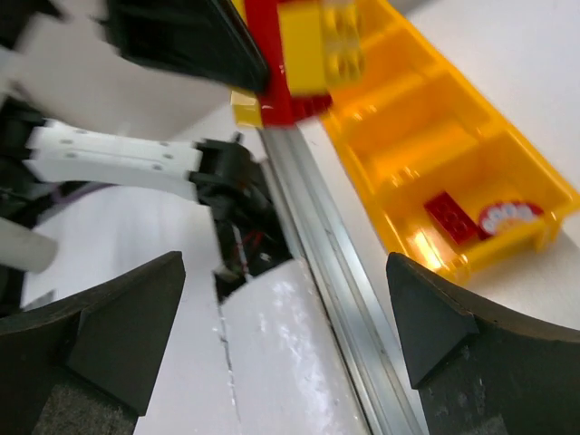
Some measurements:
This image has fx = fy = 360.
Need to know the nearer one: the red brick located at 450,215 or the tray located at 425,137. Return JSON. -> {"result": "red brick"}
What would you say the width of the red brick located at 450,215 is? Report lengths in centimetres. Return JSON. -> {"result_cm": 3.1}
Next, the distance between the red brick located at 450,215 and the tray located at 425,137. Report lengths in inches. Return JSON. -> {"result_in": 5.5}
